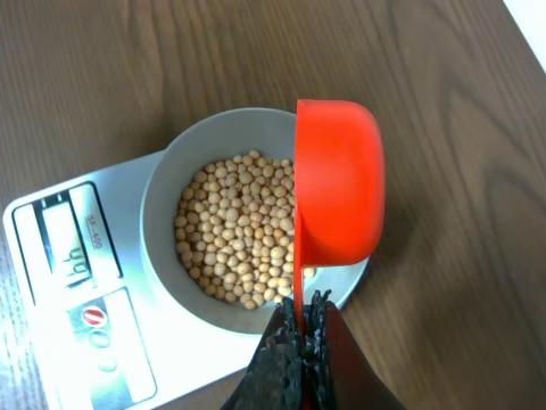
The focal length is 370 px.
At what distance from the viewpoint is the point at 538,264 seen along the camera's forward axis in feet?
0.942

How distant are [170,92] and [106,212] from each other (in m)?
0.108

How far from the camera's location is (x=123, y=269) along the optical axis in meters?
0.237

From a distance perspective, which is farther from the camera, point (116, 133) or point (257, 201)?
point (116, 133)

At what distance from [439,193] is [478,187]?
36 millimetres

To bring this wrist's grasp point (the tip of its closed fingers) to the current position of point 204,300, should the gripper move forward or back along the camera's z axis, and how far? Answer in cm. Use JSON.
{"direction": "forward", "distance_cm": 10.6}

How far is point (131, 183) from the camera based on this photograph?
0.248 m

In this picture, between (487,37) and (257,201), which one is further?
(487,37)

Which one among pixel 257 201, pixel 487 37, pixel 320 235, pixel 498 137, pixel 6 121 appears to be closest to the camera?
pixel 320 235

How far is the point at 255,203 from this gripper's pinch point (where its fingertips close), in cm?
13.2

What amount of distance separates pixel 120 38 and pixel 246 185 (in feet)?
0.577

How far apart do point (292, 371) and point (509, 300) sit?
28.2cm

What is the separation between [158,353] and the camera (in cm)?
22.7

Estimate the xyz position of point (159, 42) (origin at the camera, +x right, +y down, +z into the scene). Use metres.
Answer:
(-0.091, -0.131, 0.302)

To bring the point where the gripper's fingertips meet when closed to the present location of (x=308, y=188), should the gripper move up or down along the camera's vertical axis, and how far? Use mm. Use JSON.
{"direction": "up", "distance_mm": 39}

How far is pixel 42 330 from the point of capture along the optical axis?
0.231 m

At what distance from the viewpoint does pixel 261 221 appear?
219mm

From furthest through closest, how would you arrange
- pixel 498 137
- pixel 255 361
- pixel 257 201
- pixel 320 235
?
pixel 498 137, pixel 257 201, pixel 320 235, pixel 255 361

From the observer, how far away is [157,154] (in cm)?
25.4

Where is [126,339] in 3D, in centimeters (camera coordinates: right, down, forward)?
(-8.8, 8.2, 22.9)

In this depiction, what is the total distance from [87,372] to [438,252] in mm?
255

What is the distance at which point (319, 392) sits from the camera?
0.202 ft

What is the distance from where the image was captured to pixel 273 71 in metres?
0.306

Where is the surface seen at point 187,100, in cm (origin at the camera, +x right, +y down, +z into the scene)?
(-6.7, -8.2, 29.2)

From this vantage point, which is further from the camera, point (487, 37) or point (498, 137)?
point (487, 37)

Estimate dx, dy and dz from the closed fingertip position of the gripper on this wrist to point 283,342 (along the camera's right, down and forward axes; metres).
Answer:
(-0.003, -0.005, -0.016)
